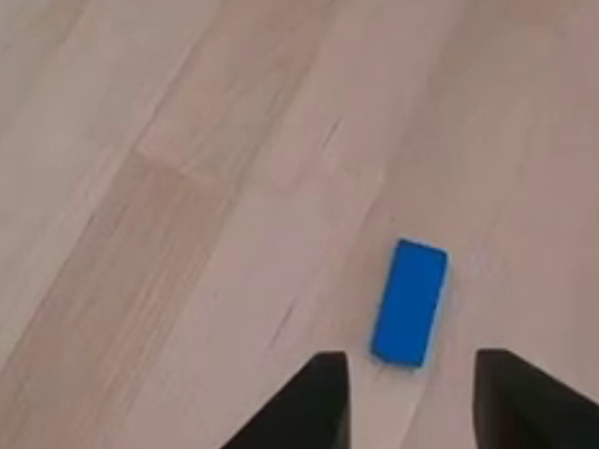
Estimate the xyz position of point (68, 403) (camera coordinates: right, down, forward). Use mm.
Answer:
(-82, 64, 297)

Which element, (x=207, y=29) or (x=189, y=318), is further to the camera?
(x=207, y=29)

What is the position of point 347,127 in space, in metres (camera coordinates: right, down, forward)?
(0.020, -0.040, 0.347)

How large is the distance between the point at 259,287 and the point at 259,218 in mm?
29

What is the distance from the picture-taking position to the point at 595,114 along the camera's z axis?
0.36 meters

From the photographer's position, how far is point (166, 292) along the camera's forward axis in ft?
1.03

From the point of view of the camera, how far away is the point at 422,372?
0.31 metres

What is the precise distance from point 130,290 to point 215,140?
70mm

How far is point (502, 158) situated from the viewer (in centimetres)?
35.0

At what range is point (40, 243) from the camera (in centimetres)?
31.7

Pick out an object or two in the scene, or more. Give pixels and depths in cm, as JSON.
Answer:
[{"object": "tiny blue block", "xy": [409, 300], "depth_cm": 31.8}]

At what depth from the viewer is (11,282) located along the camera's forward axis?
0.31 meters

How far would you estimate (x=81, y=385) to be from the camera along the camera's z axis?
0.30 metres

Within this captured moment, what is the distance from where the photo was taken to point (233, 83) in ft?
1.15

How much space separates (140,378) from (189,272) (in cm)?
4.4

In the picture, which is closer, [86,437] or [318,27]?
[86,437]

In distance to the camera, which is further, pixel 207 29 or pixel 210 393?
pixel 207 29

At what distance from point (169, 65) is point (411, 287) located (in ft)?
0.45
